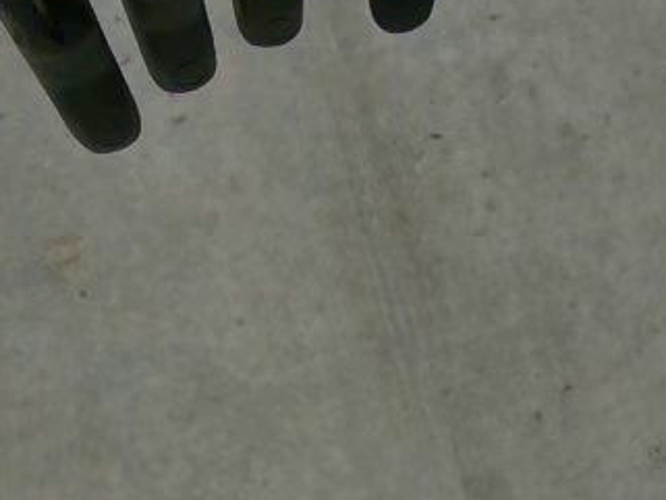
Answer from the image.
dist the spot at (490,57) to the spot at (210,471) (m)? Number only.
0.442
dist the spot at (608,401) to the spot at (490,185) (m)? Number only.
0.237
dist the spot at (386,119) to the spot at (397,465) (m)? Number only.
0.305
Depth of the spot at (397,465) from the viewer (m)? Number only.
0.708
For this image, determine the depth of the spot at (210,471). (in m) Number only.
0.678
From the camera, how far is the spot at (608,401) (m)? Number only.
0.751
Can you tell how far the spot at (490,185) is from the camera (m)? Number only.
0.743
Checking: how far is the spot at (386,119) from my camera right now (m)? Number only.
0.728
